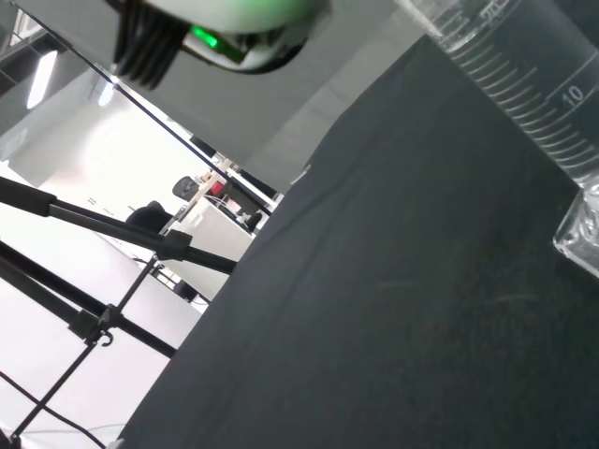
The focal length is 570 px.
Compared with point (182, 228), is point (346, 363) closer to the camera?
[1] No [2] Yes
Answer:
[2] Yes
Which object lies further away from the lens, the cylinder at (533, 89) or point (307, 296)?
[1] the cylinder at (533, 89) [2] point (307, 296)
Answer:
[2] point (307, 296)
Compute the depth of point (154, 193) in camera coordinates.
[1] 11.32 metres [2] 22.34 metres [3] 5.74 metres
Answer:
[3] 5.74 metres
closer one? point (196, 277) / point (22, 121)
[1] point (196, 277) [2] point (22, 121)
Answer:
[1] point (196, 277)
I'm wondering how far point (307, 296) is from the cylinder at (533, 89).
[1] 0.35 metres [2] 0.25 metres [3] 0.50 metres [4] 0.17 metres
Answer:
[2] 0.25 metres
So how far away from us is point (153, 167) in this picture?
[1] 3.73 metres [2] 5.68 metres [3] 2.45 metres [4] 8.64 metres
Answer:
[2] 5.68 metres
